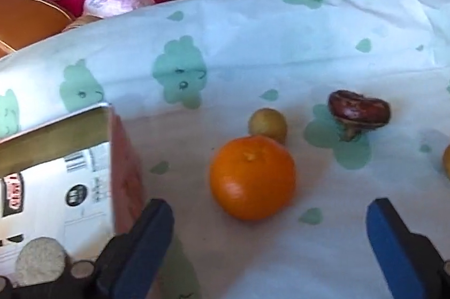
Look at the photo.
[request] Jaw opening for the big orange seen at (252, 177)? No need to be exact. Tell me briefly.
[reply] Around 5 cm, I'd say.
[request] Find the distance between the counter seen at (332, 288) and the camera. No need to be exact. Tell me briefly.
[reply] Looks like 14 cm.
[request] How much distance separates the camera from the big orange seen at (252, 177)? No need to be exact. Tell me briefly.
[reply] It's roughly 16 cm from the lens.
